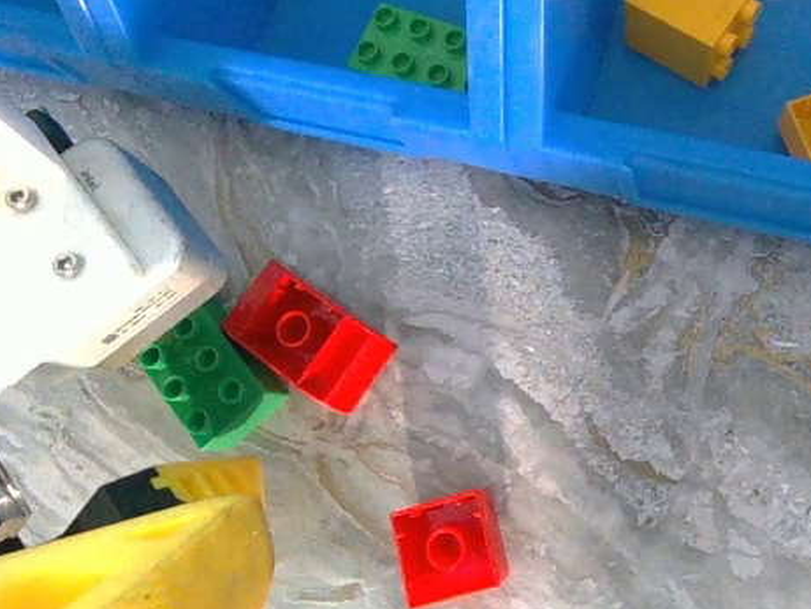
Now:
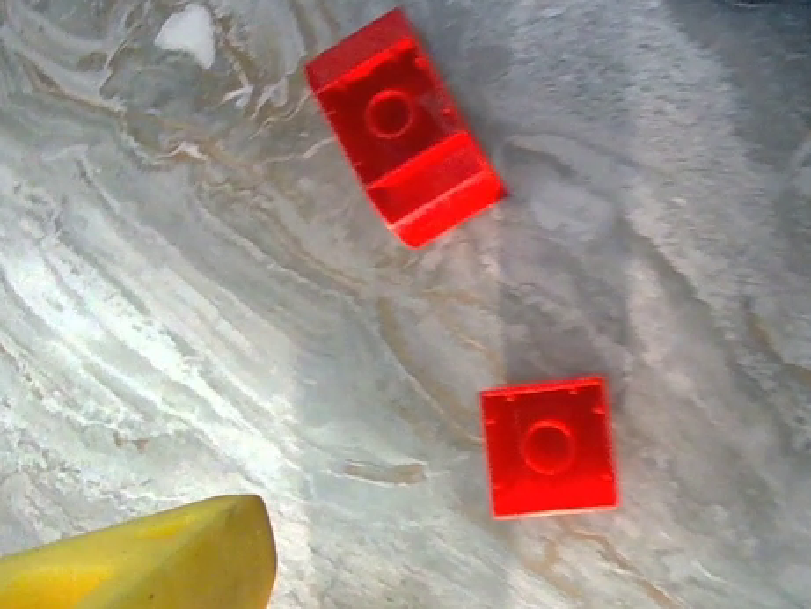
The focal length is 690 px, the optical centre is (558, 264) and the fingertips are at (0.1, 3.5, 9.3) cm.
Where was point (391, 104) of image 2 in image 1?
[292, 322]
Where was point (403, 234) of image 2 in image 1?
[332, 404]
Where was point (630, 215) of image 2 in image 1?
[496, 364]
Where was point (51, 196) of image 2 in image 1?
[59, 410]
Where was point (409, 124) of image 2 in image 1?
[307, 333]
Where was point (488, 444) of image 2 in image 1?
[400, 553]
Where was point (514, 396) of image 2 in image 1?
[415, 513]
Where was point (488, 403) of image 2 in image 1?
[397, 521]
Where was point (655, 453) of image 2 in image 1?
[536, 544]
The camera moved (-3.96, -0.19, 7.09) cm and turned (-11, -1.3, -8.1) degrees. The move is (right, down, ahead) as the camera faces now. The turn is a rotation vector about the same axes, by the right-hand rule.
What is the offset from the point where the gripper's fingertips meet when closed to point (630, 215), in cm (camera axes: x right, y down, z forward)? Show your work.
In image 1: (496, 364)
Lens distortion: small
With the camera's turn undone = (496, 364) rotated by (11, 1.3, 8.1) degrees = (508, 223)
Parallax in x = 508 - 630 = -122 px
Pixels from centre = 508 - 558 = -50 px
Depth = (focal length · move right - pixels from centre · move ahead) / parallax = (690 · (-3.96) - (-50) · 7.09) / (-122) = (-2732.4 - (-354.5)) / (-122) = -2377.9 / (-122) = 19.5 cm
Right of the camera = (x - centre x) · depth / focal length = (630 - 558) · 19.5 / 690 = 2.0 cm
Down from the camera = (y - centre y) · depth / focal length = (215 - 264) · 19.5 / 690 = -1.4 cm
Offset = (right, down, depth) - fingertips = (2.0, -1.4, 19.5) - (0.1, 3.5, 9.3) = (1.9, -4.9, 10.2) cm
Between the fingers? no
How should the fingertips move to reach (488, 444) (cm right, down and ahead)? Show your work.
In image 1: (400, 553)
Lens distortion: small
With the camera's turn undone = (400, 553) rotated by (11, 1.3, 8.1) degrees = (397, 385)
Parallax in x = 397 - 488 = -91 px
Pixels from centre = 397 - 558 = -161 px
Depth = (focal length · move right - pixels from centre · move ahead) / parallax = (690 · (-3.96) - (-161) · 7.09) / (-91) = (-2732.4 - (-1141.49)) / (-91) = -1590.91 / (-91) = 17.5 cm
Right of the camera = (x - centre x) · depth / focal length = (488 - 558) · 17.5 / 690 = -1.8 cm
Down from the camera = (y - centre y) · depth / focal length = (444 - 264) · 17.5 / 690 = 4.6 cm
Offset = (right, down, depth) - fingertips = (-1.8, 4.6, 17.5) - (0.1, 3.5, 9.3) = (-1.9, 1.1, 8.2) cm
Between the fingers? no
